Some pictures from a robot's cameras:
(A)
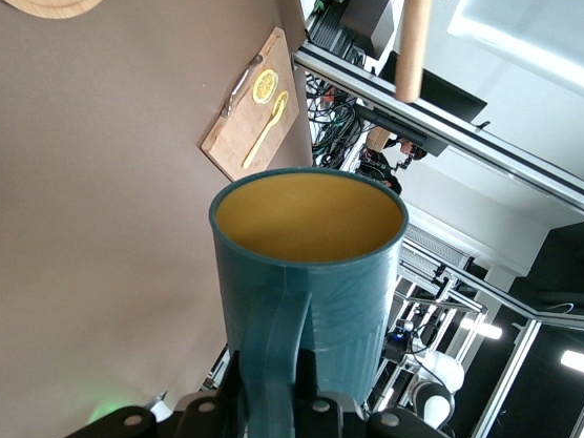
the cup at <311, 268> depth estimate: 13.5 cm
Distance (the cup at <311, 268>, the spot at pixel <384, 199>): 6.8 cm
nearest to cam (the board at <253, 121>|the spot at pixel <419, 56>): the spot at pixel <419, 56>
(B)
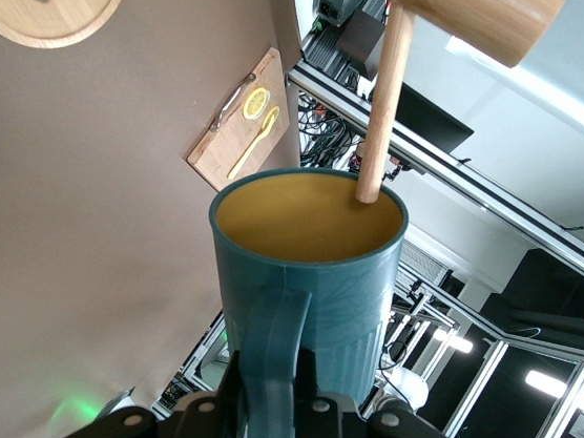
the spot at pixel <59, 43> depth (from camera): 31.6 cm
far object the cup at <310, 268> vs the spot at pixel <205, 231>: the spot at pixel <205, 231>
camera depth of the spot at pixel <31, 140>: 36.2 cm
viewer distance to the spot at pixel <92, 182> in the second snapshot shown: 47.4 cm
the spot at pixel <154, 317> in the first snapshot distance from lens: 85.3 cm
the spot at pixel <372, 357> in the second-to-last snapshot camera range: 17.1 cm
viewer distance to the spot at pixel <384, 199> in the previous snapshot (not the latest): 18.7 cm
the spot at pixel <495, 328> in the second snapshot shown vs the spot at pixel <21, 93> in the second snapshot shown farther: the spot at pixel <495, 328> in the second snapshot shown
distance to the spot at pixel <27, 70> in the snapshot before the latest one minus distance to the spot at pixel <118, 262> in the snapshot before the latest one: -28.1 cm
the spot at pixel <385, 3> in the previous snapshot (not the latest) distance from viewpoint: 73.5 cm
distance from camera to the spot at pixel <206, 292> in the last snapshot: 138.7 cm
